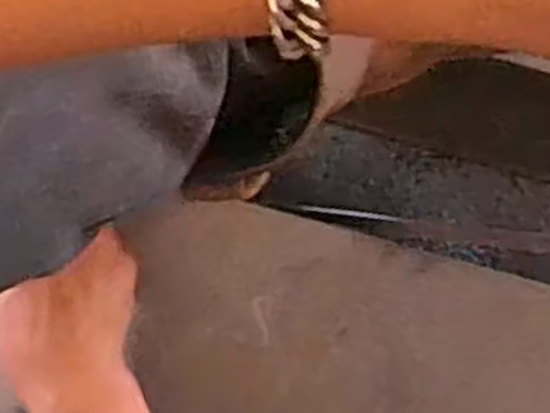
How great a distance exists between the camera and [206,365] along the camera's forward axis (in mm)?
608

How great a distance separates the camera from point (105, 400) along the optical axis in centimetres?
51.1

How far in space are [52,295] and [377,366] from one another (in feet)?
0.685

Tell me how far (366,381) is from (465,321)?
0.073m

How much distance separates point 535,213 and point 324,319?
0.653 m

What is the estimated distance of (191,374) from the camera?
60.7cm

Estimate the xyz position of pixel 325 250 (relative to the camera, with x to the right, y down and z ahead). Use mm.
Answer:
(31, 28, 615)

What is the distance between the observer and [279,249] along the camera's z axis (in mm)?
610

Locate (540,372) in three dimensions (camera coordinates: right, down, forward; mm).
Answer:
(166, 104, 608)

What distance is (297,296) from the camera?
61.2cm

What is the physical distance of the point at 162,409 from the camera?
0.608 metres

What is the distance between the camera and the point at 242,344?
0.608 m

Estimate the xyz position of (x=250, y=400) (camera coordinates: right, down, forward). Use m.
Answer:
(-0.015, 0.120, 0.608)

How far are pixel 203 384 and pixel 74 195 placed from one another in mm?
295

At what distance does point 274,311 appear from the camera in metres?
0.610

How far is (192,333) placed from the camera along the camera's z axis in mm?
607
